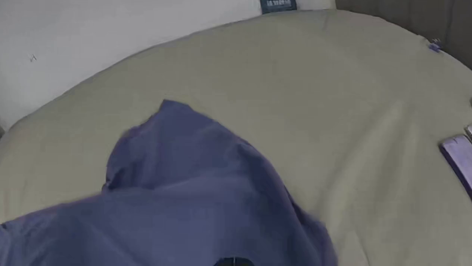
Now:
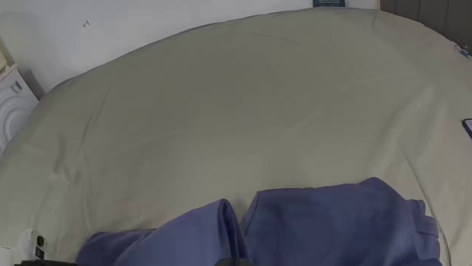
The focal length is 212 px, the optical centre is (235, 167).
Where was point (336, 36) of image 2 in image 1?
[280, 48]
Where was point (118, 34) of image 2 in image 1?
[65, 66]
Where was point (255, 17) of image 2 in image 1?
[199, 33]
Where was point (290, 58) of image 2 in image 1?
[218, 87]
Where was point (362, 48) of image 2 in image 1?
[309, 60]
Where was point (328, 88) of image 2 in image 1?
[255, 126]
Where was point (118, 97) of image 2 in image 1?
[52, 148]
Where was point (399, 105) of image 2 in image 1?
[351, 139]
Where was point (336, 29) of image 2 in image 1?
[281, 39]
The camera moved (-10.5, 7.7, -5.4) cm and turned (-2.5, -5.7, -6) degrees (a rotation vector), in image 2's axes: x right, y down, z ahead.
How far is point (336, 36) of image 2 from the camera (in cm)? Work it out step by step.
Same point in image 1: (280, 48)
Lens distortion: too large to triangulate
Depth by eye ≈ 49.9 cm
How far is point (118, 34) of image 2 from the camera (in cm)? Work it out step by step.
Same point in image 1: (65, 66)
Lens distortion: too large to triangulate
Depth by eye ≈ 88.8 cm
